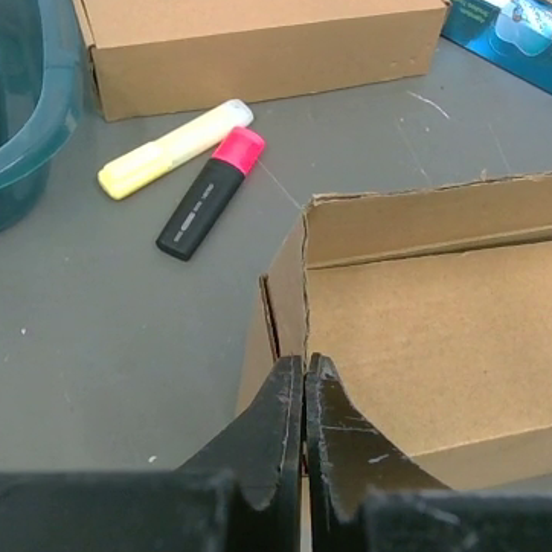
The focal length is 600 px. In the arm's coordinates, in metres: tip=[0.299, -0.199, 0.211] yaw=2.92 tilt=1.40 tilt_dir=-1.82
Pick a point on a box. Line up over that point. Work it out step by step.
Box: pixel (197, 19)
Spot straight below the gripper: (305, 372)
Gap right in the image: about -0.055 m
Gap up in the image: about 0.295 m
Image right, in the arm's axes = (cos(yaw), sin(yaw)) = (cos(2.92), sin(2.92)) = (-0.976, 0.220)
Image up, in the arm's axes = (-sin(yaw), cos(yaw)) = (-0.220, -0.976)
Move = gap right * image right + gap up * image up = -0.055 * (-0.976, 0.220) + 0.295 * (-0.220, -0.976) = (-0.011, -0.300) m
Target = tip + move = (0.299, -0.199) + (-0.011, -0.300) = (0.288, -0.499) m
Length of the move = sqrt((-0.011)^2 + (-0.300)^2) = 0.300 m
Lined up before the move (within 0.02 m)? 0.300 >= 0.02, so no
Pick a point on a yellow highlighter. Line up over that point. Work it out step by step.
Yellow highlighter: pixel (157, 157)
Spot straight below the gripper: (305, 372)
Gap right in the image: about -0.074 m
Gap up in the image: about 0.215 m
Image right, in the arm's axes = (cos(yaw), sin(yaw)) = (cos(2.92), sin(2.92)) = (-0.976, 0.220)
Image up, in the arm's axes = (-sin(yaw), cos(yaw)) = (-0.220, -0.976)
Move = gap right * image right + gap up * image up = -0.074 * (-0.976, 0.220) + 0.215 * (-0.220, -0.976) = (0.025, -0.226) m
Target = tip + move = (0.299, -0.199) + (0.025, -0.226) = (0.324, -0.425) m
Length of the move = sqrt(0.025^2 + (-0.226)^2) = 0.227 m
Lined up before the move (within 0.02 m)? 0.227 >= 0.02, so no
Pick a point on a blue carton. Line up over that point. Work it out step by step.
Blue carton: pixel (499, 19)
Spot straight below the gripper: (305, 372)
Gap right in the image: about 0.180 m
Gap up in the image: about 0.382 m
Image right, in the arm's axes = (cos(yaw), sin(yaw)) = (cos(2.92), sin(2.92)) = (-0.976, 0.220)
Image up, in the arm's axes = (-sin(yaw), cos(yaw)) = (-0.220, -0.976)
Move = gap right * image right + gap up * image up = 0.180 * (-0.976, 0.220) + 0.382 * (-0.220, -0.976) = (-0.260, -0.333) m
Target = tip + move = (0.299, -0.199) + (-0.260, -0.333) = (0.039, -0.532) m
Length of the move = sqrt((-0.260)^2 + (-0.333)^2) = 0.422 m
Lined up before the move (within 0.02 m)? 0.422 >= 0.02, so no
